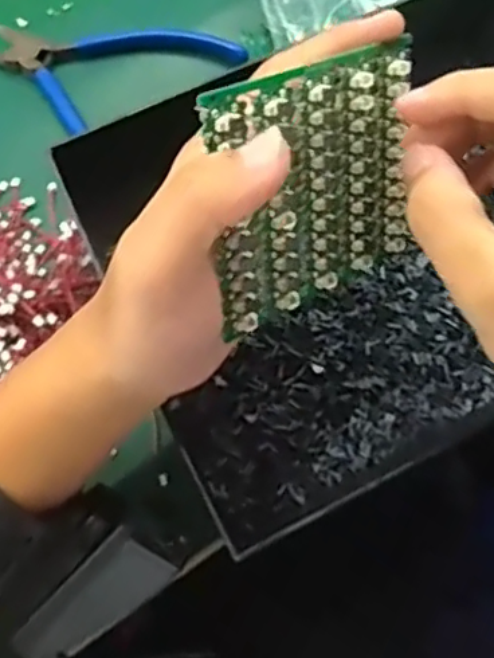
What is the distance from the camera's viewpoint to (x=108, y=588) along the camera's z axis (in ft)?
0.94

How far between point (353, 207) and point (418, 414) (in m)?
0.12

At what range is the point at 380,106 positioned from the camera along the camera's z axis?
0.24 meters

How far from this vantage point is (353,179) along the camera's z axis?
25.2cm

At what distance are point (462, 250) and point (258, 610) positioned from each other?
346 mm

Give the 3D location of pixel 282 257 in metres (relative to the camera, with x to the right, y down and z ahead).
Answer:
(0.012, -0.025, 0.244)

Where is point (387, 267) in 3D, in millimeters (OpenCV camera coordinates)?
(66, -30, 352)

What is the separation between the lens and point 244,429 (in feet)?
1.14

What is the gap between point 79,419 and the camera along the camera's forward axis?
24.8 cm

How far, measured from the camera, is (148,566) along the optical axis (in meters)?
0.28

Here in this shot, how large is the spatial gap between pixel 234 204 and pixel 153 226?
24 mm

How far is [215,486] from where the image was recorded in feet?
1.14

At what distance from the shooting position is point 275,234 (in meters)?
0.24

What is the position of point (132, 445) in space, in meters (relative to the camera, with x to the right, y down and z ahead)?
(-0.055, 0.053, 0.376)

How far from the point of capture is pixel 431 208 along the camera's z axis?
0.22 meters
